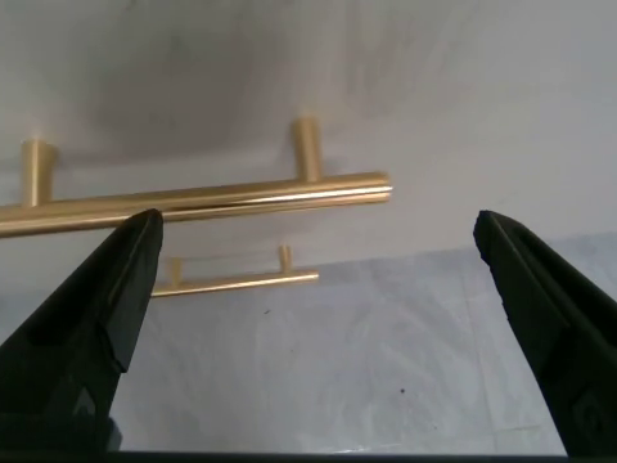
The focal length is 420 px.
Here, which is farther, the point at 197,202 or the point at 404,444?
the point at 404,444

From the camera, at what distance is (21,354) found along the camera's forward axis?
73mm

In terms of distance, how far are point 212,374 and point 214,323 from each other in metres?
0.07

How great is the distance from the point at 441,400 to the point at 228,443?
28.8 centimetres

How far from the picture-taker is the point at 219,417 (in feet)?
1.75

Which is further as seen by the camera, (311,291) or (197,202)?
(311,291)

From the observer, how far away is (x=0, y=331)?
1.747 feet

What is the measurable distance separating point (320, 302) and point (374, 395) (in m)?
0.14

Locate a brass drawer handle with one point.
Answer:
(255, 197)

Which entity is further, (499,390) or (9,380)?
(499,390)

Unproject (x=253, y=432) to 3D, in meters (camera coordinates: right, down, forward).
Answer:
(-0.071, 0.258, 0.533)

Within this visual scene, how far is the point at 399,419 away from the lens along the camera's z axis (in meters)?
0.56

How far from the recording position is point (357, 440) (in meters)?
0.55

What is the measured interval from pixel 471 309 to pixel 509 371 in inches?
3.80

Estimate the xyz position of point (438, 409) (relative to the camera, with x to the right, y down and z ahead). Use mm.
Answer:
(175, 240, 569)

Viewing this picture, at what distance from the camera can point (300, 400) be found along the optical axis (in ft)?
1.81

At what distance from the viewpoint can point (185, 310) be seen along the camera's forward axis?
569mm

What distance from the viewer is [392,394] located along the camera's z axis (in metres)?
0.57
